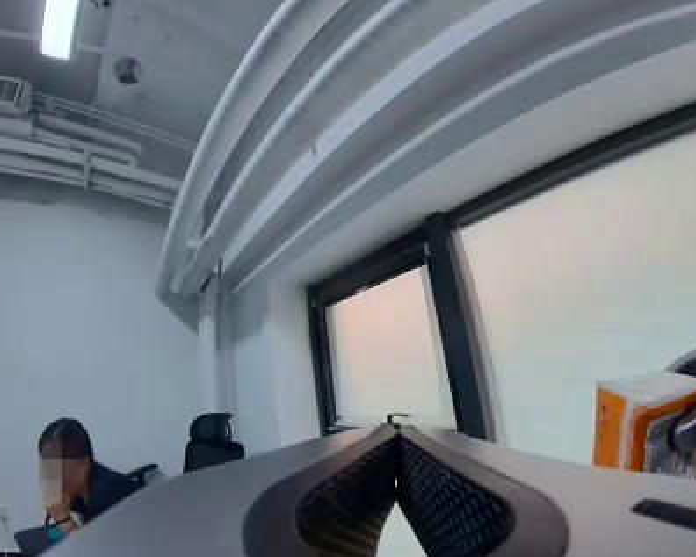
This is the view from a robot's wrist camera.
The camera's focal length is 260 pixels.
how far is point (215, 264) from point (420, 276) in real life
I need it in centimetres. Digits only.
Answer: 123.9
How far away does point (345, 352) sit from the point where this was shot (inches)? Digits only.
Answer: 56.2
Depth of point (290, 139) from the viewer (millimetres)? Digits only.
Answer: 856
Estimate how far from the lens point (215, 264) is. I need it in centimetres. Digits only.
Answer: 160.4
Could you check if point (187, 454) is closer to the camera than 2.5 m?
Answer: yes
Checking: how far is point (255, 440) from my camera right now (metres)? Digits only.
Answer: 1.514
